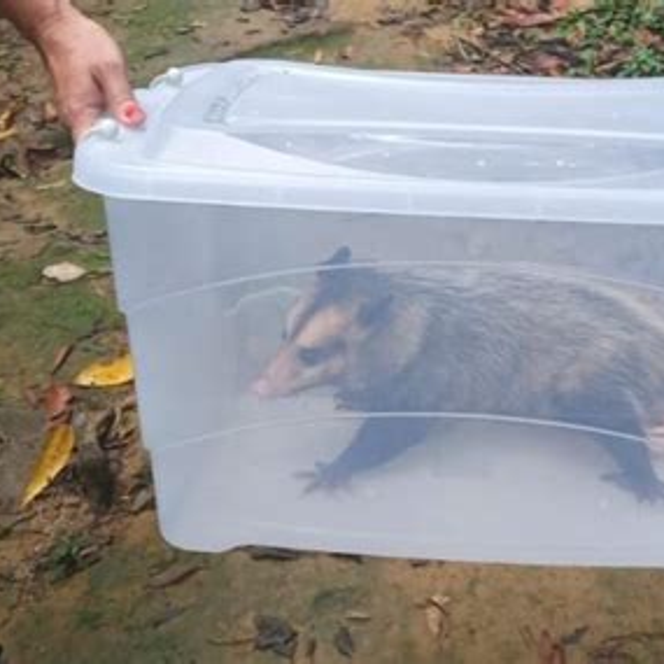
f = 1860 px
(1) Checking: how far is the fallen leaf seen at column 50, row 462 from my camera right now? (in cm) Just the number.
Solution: 199.8
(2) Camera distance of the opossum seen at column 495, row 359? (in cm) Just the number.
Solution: 138.8
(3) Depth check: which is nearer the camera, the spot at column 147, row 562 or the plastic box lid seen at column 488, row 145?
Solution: plastic box lid seen at column 488, row 145
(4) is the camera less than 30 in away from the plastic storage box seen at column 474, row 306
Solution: No.
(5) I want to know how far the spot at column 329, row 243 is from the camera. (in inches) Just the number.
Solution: 52.3
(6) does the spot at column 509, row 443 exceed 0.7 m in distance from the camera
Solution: Yes.
